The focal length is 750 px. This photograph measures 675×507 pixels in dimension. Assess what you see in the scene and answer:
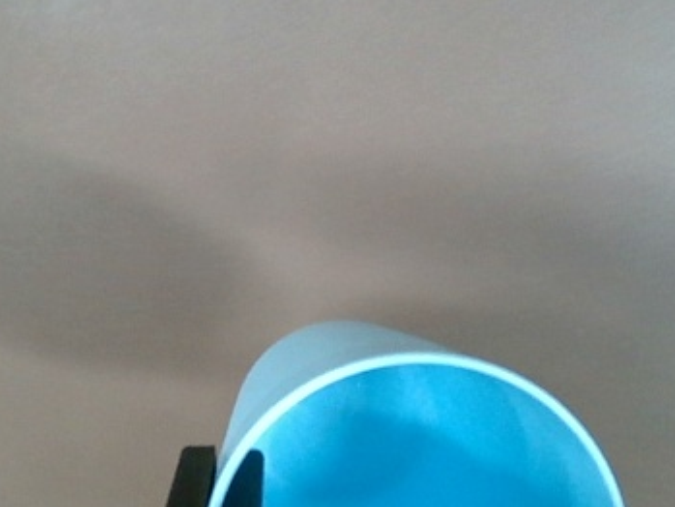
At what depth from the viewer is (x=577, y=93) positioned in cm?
26.8

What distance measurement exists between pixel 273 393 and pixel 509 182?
157 millimetres

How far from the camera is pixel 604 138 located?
273 mm

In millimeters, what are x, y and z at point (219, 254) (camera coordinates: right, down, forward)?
(-45, 0, 279)

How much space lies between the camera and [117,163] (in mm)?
268

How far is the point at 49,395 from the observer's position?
0.292 m

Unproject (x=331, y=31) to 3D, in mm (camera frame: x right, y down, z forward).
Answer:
(-2, -77, 259)

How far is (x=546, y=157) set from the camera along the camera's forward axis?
0.274m

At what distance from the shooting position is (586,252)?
0.932 ft

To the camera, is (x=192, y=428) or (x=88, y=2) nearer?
(x=88, y=2)

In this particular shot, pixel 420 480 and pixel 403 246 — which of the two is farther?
pixel 403 246

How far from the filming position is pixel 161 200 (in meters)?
0.273

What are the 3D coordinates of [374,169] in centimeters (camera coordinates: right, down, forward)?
(1.3, -3.0, 27.3)

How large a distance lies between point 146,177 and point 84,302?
56mm

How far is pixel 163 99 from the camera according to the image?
263mm

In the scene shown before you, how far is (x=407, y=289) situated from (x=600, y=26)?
4.46 inches

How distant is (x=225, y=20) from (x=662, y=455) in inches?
9.31

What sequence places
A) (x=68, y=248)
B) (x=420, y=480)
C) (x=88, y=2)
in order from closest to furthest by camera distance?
(x=420, y=480)
(x=88, y=2)
(x=68, y=248)

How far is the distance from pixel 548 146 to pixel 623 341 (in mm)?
81

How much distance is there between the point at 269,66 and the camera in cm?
26.1

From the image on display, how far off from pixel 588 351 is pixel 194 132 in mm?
170

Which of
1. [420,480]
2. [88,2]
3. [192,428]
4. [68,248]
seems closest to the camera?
[420,480]
